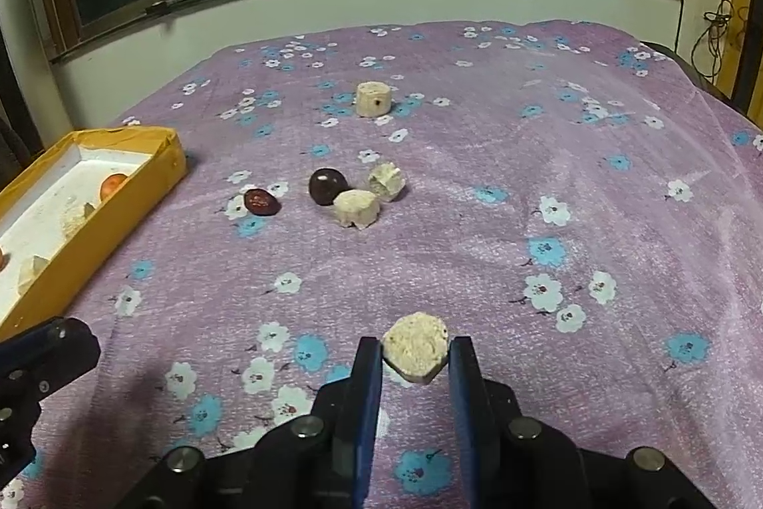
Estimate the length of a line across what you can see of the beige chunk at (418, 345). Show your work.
Actual span ≈ 2.0 cm
Edge pixels: (396, 370), (441, 320)
Span in pixels = √((441 − 396)² + (370 − 320)²) = 67 px
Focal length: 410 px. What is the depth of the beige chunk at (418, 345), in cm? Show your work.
Depth = focal length × actual span ÷ span in pixels = 410 × 2.0 ÷ 67 = 12.2 cm
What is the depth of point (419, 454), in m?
0.149
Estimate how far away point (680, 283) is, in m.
0.194
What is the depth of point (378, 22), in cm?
120.5
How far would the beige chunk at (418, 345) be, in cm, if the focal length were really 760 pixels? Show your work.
Depth = focal length × actual span ÷ span in pixels = 760 × 2.0 ÷ 67 = 22.7 cm
